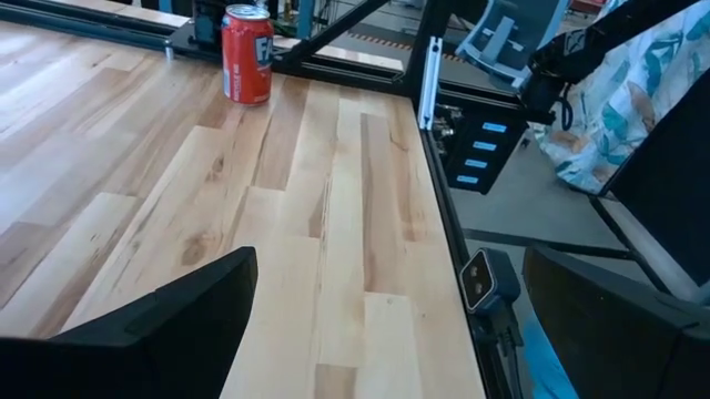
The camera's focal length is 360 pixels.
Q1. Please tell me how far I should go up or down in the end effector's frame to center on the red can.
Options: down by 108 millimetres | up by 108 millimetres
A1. up by 108 millimetres

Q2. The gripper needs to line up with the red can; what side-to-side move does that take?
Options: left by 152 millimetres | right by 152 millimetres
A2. left by 152 millimetres

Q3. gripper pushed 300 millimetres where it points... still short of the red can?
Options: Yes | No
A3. Yes

